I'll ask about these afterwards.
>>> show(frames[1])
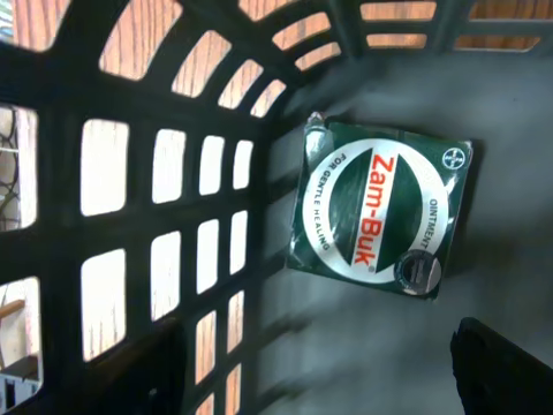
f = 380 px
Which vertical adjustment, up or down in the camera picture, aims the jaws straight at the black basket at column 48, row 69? Up, in its own frame.
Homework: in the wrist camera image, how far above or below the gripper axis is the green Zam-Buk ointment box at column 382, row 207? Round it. Target offset 1 centimetre up.
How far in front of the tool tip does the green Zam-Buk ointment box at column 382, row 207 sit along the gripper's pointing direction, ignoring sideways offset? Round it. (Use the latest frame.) Roughly 6 centimetres ahead of the tips.
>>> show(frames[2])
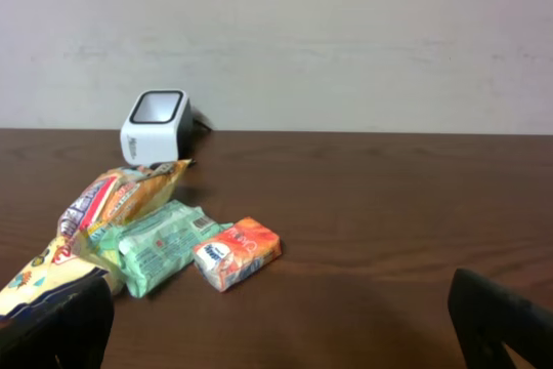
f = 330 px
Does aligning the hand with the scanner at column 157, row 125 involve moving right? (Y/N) N
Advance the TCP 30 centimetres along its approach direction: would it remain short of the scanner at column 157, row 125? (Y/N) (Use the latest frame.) Y
